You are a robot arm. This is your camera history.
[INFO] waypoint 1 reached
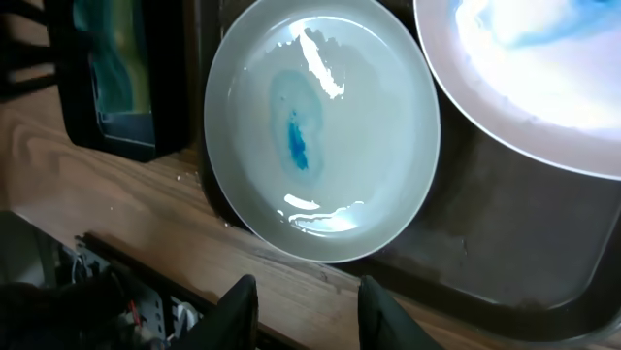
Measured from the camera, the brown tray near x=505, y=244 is 17.9cm away.
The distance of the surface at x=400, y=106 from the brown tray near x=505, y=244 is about 10.0cm.
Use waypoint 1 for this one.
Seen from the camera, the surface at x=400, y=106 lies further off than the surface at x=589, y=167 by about 5.9cm.
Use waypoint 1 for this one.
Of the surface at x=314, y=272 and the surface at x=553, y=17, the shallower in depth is the surface at x=553, y=17.
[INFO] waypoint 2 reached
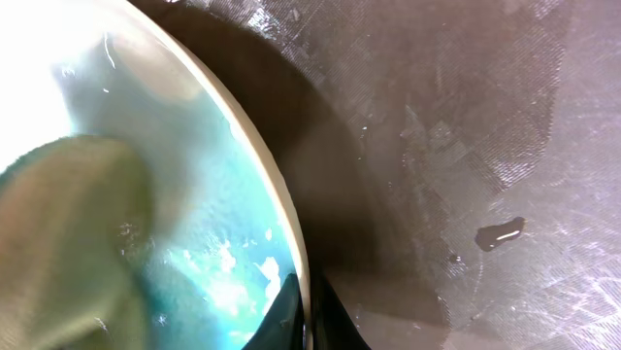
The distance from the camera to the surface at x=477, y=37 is 6.8cm.
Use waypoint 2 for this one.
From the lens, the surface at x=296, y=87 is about 8.5cm away.
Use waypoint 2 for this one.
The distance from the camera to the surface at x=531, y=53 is 6.6cm.
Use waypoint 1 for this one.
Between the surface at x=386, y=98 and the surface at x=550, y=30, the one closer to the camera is the surface at x=550, y=30.
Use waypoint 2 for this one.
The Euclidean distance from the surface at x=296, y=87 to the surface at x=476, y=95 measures 4.4cm.
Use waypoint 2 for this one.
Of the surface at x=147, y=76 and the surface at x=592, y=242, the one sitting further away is the surface at x=147, y=76.
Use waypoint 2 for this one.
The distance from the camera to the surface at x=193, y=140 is 9.9cm.
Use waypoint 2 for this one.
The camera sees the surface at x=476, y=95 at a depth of 7.1cm.
